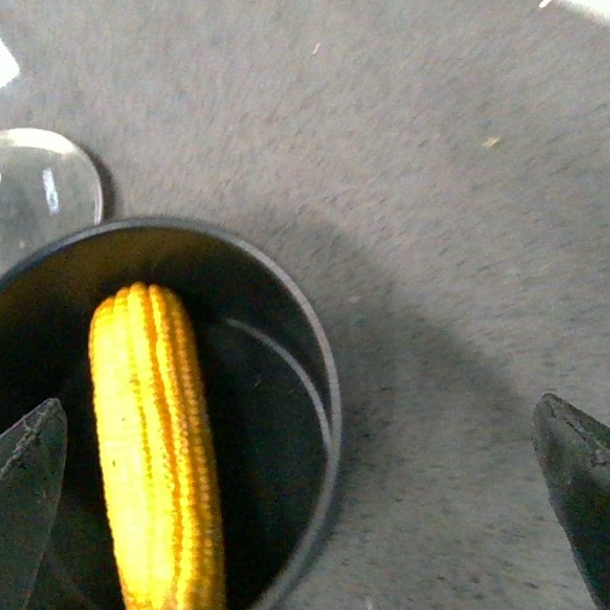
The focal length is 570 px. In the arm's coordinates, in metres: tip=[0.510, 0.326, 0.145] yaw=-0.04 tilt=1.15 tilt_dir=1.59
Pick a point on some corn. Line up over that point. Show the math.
Corn: at (159, 451)
Going straight down, the gripper lands at: (312, 529)
Gap right in the image ~ -0.062 m
Gap up in the image ~ 0.041 m
Image right, in the arm's axes = (cos(yaw), sin(yaw)) = (cos(-0.04), sin(-0.04)) = (0.999, -0.040)
Image up, in the arm's axes = (-sin(yaw), cos(yaw)) = (0.040, 0.999)
Move = gap right * image right + gap up * image up = -0.062 * (0.999, -0.040) + 0.041 * (0.040, 0.999) = (-0.060, 0.043) m
Goal = tip + move = (0.510, 0.326) + (-0.060, 0.043) = (0.450, 0.369) m
Distance to move = sqrt((-0.060)**2 + 0.043**2) = 0.074 m
Lined up before moving (within 0.02 m)? 0.074 >= 0.02, so no
